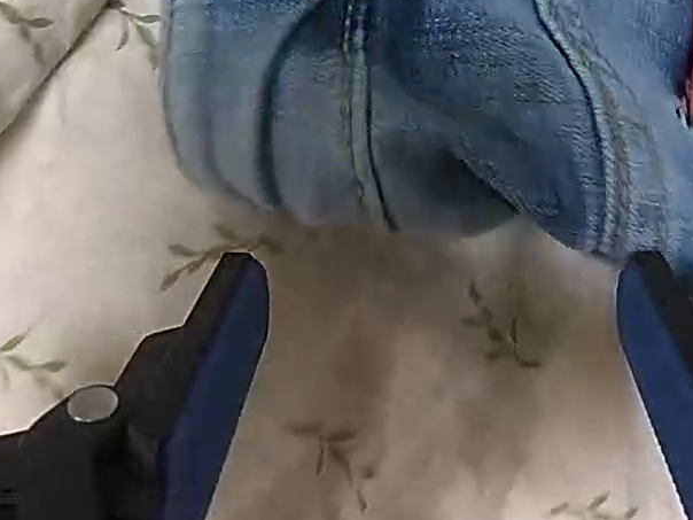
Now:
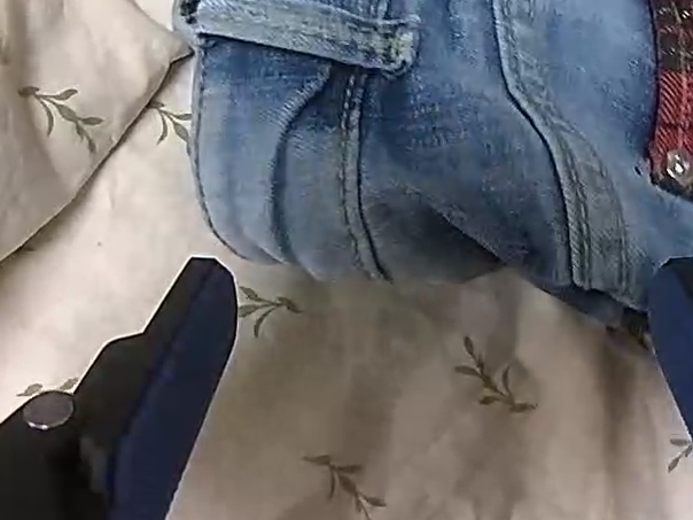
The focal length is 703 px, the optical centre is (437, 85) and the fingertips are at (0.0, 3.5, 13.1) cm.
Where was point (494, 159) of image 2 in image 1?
[523, 98]
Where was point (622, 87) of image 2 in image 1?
[659, 15]
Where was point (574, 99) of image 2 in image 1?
[609, 27]
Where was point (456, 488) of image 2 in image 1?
[456, 455]
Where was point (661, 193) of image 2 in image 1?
out of view
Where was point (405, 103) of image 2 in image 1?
[420, 26]
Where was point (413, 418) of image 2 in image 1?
[411, 378]
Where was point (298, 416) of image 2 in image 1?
[282, 378]
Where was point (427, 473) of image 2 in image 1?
[425, 439]
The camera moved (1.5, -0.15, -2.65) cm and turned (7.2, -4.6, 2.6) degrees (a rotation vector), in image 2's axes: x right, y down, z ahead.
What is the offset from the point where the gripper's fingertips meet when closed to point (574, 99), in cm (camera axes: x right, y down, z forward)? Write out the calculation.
Match in image 1: (609, 27)
Lens distortion: small
With the camera's turn undone = (609, 27) rotated by (-7.2, 4.6, -2.6) degrees = (669, 106)
Shift in x = 669 − 574 = 95 px
Pixels from centre = 669 − 437 = 232 px
Depth = (focal length × move right − pixels from centre × move ahead) ÷ shift = (703 × 1.5 − 232 × (-2.65)) ÷ 95 = (1054.5 − (-614.8)) ÷ 95 = 1669.3 ÷ 95 = 17.6 cm
Right of the camera = (x − centre x) × depth ÷ focal length = (574 − 437) × 17.6 ÷ 703 = 3.4 cm
Down from the camera = (y − centre y) × depth ÷ focal length = (99 − 85) × 17.6 ÷ 703 = 0.4 cm
From the fingertips = (right, down, depth) − fingertips = (3.4, 0.4, 17.6) − (0.0, 3.5, 13.1) = (3.4, -3.1, 4.5) cm
Between the fingers? no
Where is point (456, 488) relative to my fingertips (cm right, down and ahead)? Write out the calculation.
Match in image 1: (456, 455)
Lens distortion: too large to triangulate
Depth ≈ 15.7 cm
Right of the camera ≈ 0.5 cm
Down from the camera ≈ 10.2 cm
From the fingertips = (right, down, depth) − fingertips = (0.5, 10.2, 15.7) − (0.0, 3.5, 13.1) = (0.5, 6.7, 2.6) cm
Between the fingers? no
